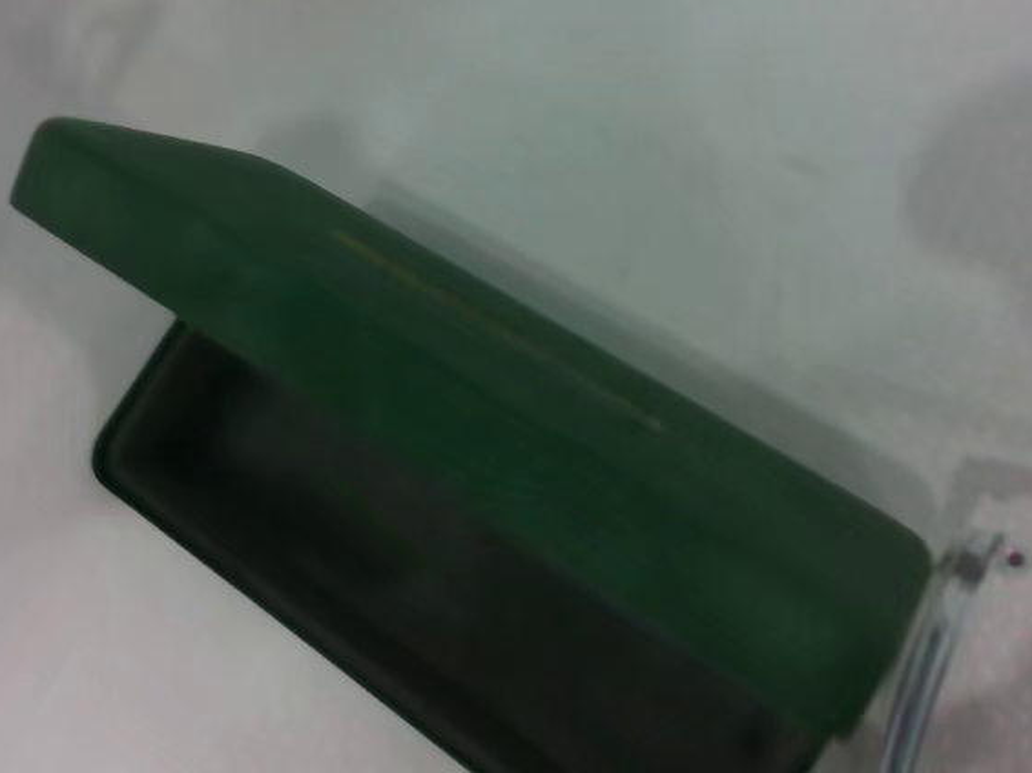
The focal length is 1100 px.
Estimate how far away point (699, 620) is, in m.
0.146
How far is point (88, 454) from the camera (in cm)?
25.0
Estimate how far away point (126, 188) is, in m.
0.170
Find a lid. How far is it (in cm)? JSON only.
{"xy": [752, 562], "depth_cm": 14.6}
